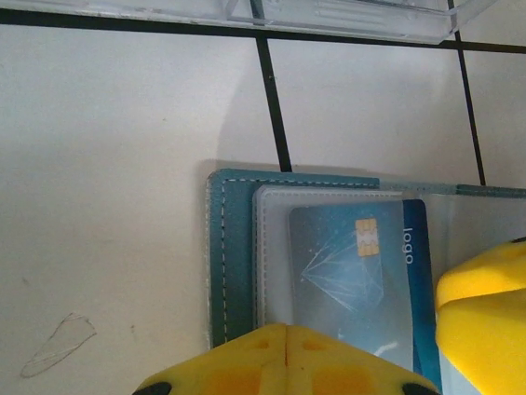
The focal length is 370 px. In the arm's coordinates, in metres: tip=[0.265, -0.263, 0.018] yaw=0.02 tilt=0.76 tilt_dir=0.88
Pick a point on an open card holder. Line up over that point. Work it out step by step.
Open card holder: at (231, 265)
Going straight down, the gripper lands at: (263, 336)
Offset right in the picture ≈ -0.013 m
Offset up in the picture ≈ 0.020 m
Picture right, in the arm's axes = (cos(yaw), sin(yaw)) = (cos(0.02), sin(0.02)) = (1.000, 0.020)
Picture up, in the arm's axes = (-sin(yaw), cos(yaw)) = (-0.020, 1.000)
Move = offset right × picture right + offset up × picture up = -0.013 × (1.000, 0.020) + 0.020 × (-0.020, 1.000) = (-0.013, 0.020) m
Goal = tip + move = (0.265, -0.263) + (-0.013, 0.020) = (0.252, -0.243) m
Length of the move = √((-0.013)² + 0.020²) = 0.024 m
Already lined up (within 0.02 m)? 0.024 ≥ 0.02, so no
